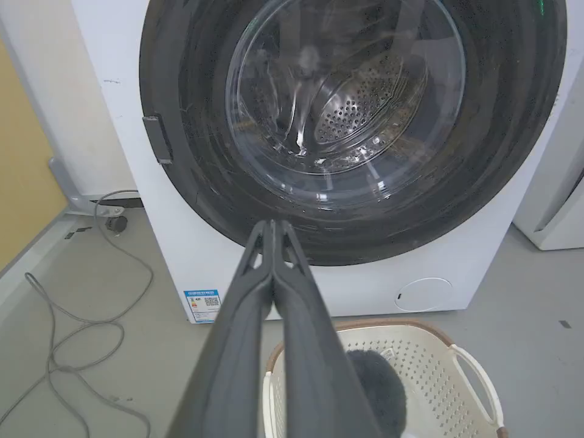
The camera sees pixel (572, 53) at a depth of 350 mm.
The distance between the lens and pixel (413, 106) is 428 mm.
As the crow flies, pixel (86, 289) to pixel (160, 129) is 674 mm.
For pixel (160, 129) versus pixel (126, 210), the deeper object is pixel (126, 210).
Measured point to point, pixel (413, 106) and pixel (572, 53) are 190 mm apart.
Pixel (282, 16) sits 335 mm from the camera.
